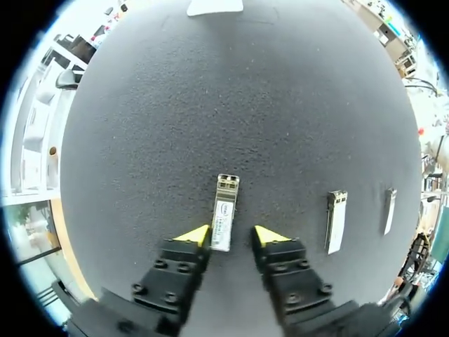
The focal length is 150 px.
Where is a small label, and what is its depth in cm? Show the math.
Pixel: (222, 225)
Opposite edges: (212, 224), (231, 226)
Size in the image = sqrt((231 - 212)**2 + (226 - 224)**2) = 19 px
Actual size ~ 1.3 cm
Depth = focal length * actual size / size in the image = 150 * 1.3 / 19 = 10.3 cm
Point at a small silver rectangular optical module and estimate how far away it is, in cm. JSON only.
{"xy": [226, 182], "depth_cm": 9.7}
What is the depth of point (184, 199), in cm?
10.3
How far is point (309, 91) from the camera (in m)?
0.102
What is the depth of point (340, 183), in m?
0.098
